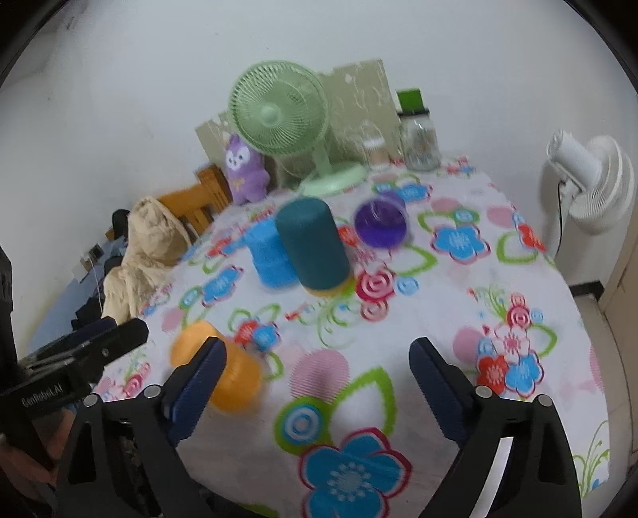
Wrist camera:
Prompt: How far off is the purple cup seen at (x=380, y=224) from pixel (x=381, y=411) in centimeters? Tell me briefly.
Response: Close to 26.4 cm.

Prompt: How far off is pixel (x=175, y=144) from pixel (x=291, y=67) in centimeters? Tell me briefly.
Response: Close to 58.5 cm.

Prompt: How far off is pixel (x=466, y=261) from pixel (x=226, y=419) in centimeters? Tell me briefly.
Response: Close to 32.2 cm.

Prompt: How far off is pixel (x=479, y=351) from pixel (x=343, y=217) in centimeters? Tell me briefly.
Response: Close to 32.1 cm.

Prompt: Can you tell if the purple cup seen at (x=380, y=224) is more than 10 cm away from the camera? Return a boolean.
Response: true

